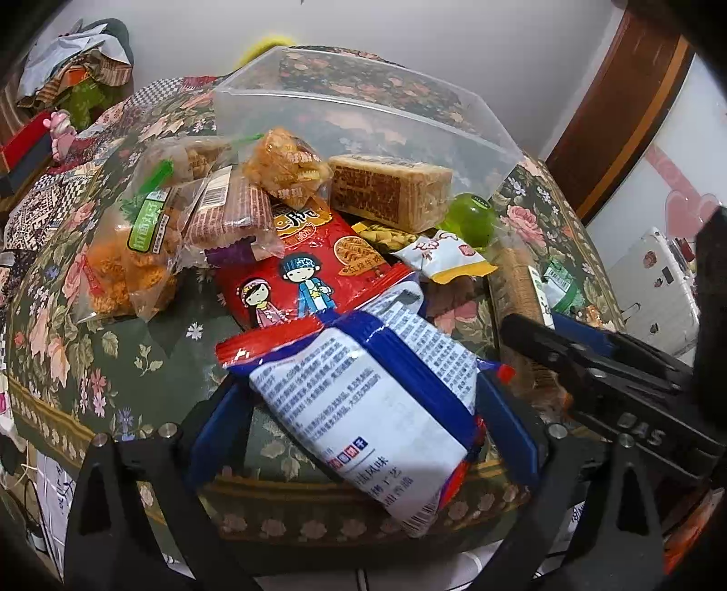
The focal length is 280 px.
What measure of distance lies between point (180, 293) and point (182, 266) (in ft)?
0.115

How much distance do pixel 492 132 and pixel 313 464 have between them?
306 millimetres

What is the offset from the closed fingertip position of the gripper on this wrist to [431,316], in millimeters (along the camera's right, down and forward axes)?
(38, -22, 26)

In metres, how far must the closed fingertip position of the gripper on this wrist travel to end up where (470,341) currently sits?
0.065

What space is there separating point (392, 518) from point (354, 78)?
0.388 metres

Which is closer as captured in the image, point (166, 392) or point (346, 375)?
point (346, 375)

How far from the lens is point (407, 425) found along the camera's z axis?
0.077m

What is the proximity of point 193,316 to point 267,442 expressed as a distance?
74 mm

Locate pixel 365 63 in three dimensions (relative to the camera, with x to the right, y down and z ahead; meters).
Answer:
(0.001, -0.261, 0.238)

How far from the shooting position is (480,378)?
9.4 cm

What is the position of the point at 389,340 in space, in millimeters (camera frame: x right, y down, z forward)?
(7, 14, 85)

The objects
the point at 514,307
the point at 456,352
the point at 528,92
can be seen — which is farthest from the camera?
the point at 528,92

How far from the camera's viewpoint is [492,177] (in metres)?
0.210

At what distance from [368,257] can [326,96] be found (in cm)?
12.8

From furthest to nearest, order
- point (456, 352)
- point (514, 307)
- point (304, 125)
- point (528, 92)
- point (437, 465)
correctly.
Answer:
point (528, 92)
point (304, 125)
point (514, 307)
point (456, 352)
point (437, 465)

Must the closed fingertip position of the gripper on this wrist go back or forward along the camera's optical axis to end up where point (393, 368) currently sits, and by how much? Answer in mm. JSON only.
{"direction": "back", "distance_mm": 49}

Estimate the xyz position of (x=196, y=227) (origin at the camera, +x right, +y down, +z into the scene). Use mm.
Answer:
(-76, -30, 108)

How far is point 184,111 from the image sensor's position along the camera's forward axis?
0.795 feet

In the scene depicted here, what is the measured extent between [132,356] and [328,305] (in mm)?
111

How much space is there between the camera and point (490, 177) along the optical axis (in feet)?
0.690

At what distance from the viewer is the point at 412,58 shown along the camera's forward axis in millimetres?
1159

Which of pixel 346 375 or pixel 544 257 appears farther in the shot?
pixel 544 257

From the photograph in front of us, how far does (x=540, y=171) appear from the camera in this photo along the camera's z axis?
1.069ft

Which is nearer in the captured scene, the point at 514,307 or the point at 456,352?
the point at 456,352

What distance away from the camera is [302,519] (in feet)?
0.293

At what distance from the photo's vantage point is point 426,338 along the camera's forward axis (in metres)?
0.092

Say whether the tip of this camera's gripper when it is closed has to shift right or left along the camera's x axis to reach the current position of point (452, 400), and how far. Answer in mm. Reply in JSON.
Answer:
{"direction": "right", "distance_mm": 29}
